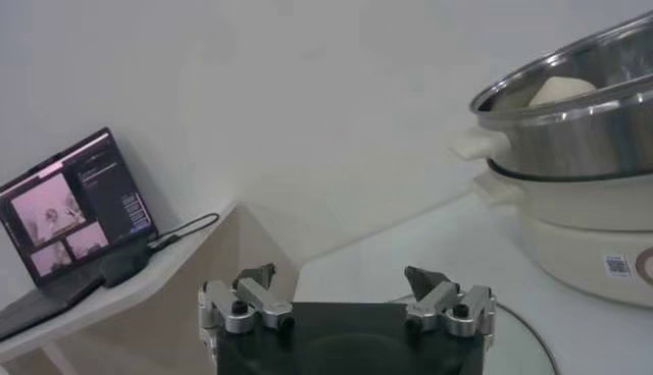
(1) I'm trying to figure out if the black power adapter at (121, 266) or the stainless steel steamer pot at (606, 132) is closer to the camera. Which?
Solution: stainless steel steamer pot
